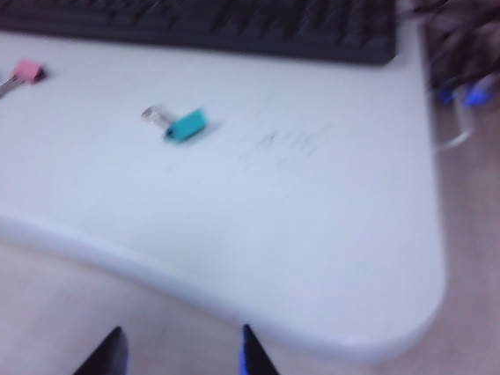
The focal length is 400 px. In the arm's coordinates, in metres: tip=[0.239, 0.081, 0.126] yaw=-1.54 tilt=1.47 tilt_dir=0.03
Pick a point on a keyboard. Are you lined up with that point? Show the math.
Keyboard: pixel (277, 11)
Going straight down, the gripper lands: below the picture
Error right in the picture ≈ 0.052 m
Error up in the picture ≈ 0.320 m
Picture right, in the arm's axes = (cos(yaw), sin(yaw)) = (cos(-1.54), sin(-1.54)) = (0.031, -1.000)
Picture up, in the arm's axes = (-sin(yaw), cos(yaw)) = (1.000, 0.031)
Move = error right × picture right + error up × picture up = 0.052 × (0.031, -1.000) + 0.320 × (1.000, 0.031) = (0.322, -0.042) m
Goal = tip + move = (0.239, 0.081) + (0.322, -0.042) = (0.561, 0.039) m
Length of the move = √(0.322² + (-0.042)²) = 0.325 m
Lined up (within 0.02 m)? 0.325 ≥ 0.02, so no
